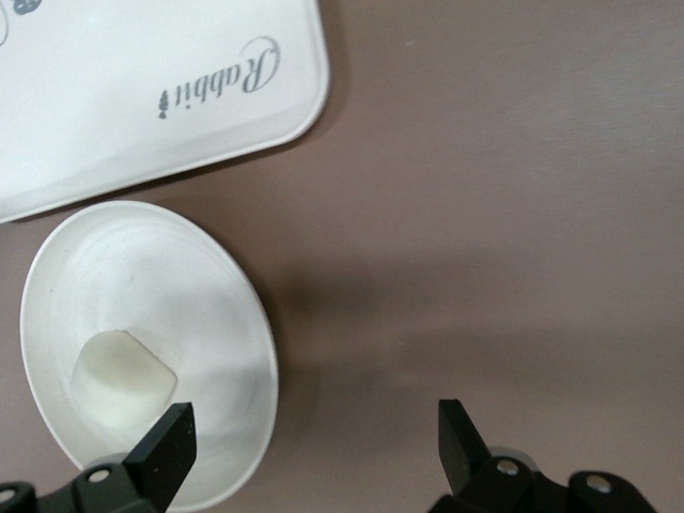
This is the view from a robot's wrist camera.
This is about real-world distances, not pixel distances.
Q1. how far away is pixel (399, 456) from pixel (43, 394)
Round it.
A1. 0.26m

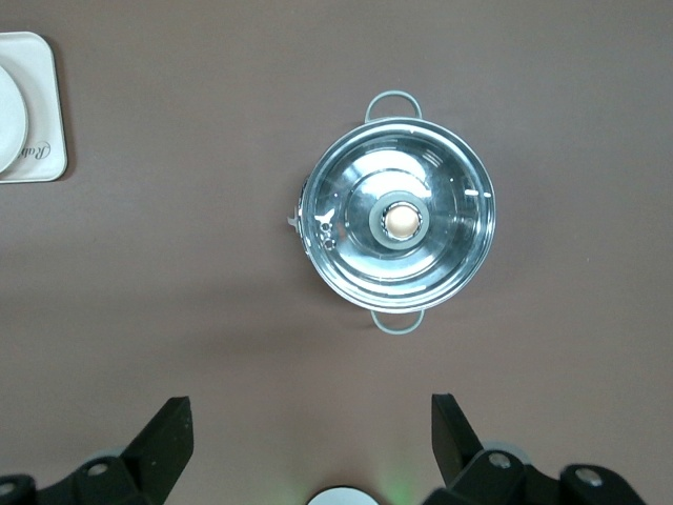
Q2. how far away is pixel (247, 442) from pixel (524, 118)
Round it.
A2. 0.69m

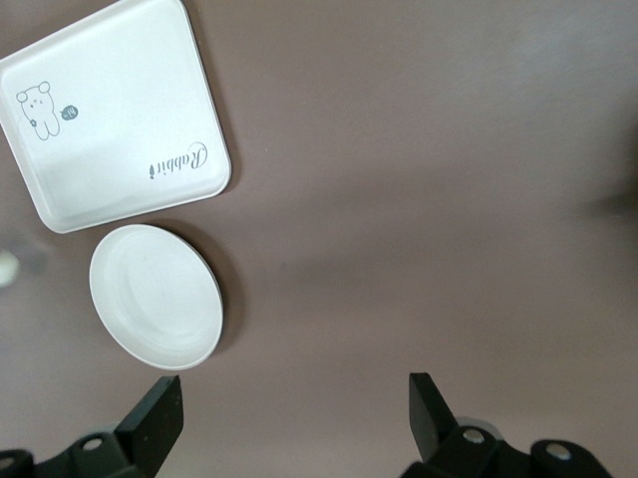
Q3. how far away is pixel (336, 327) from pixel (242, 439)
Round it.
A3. 0.24m

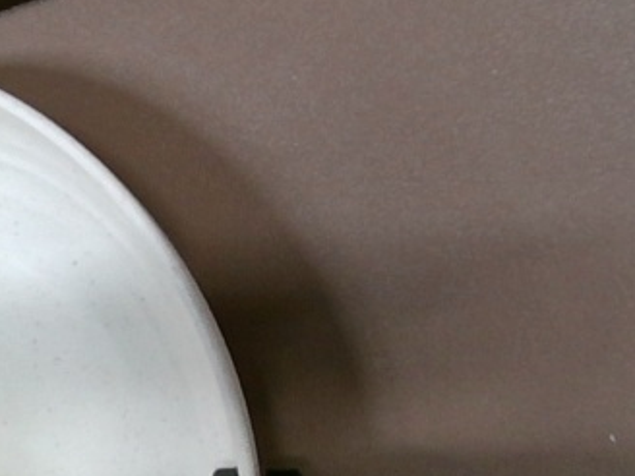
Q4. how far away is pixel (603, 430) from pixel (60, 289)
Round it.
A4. 0.12m

